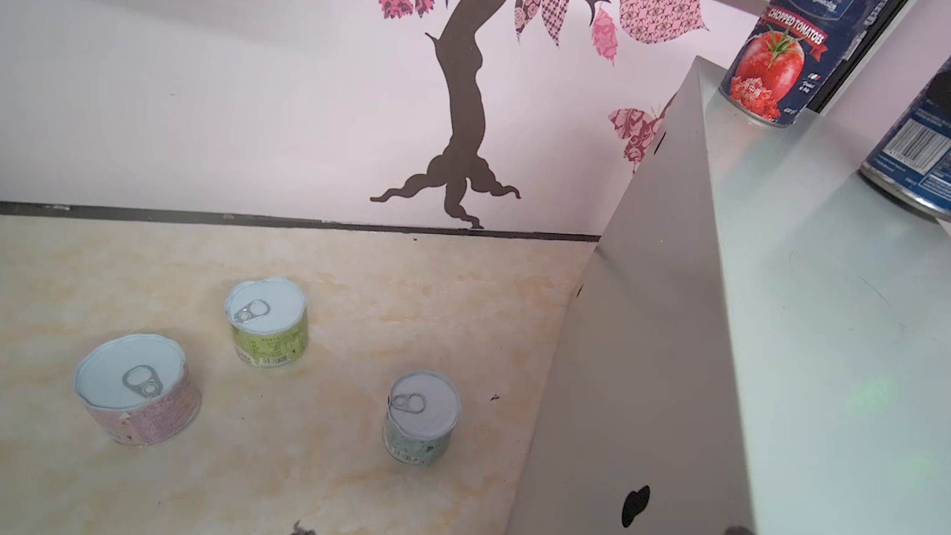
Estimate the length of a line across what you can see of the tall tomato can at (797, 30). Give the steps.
Real size ≈ 7.3 cm
Opposite edges: (765, 9), (842, 60)
Size in pixels = √((842 - 765)² + (60 - 9)²) = 92 px
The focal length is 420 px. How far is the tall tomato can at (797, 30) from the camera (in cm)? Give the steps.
Distance from the camera = focal length · real size / size in pixels = 420 · 7.3 / 92 = 33.3 cm
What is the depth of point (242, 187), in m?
0.582
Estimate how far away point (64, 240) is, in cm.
48.0
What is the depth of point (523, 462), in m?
0.483
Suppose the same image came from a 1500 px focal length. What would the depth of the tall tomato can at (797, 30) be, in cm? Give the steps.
Distance from the camera = focal length · real size / size in pixels = 1500 · 7.3 / 92 = 119.0 cm
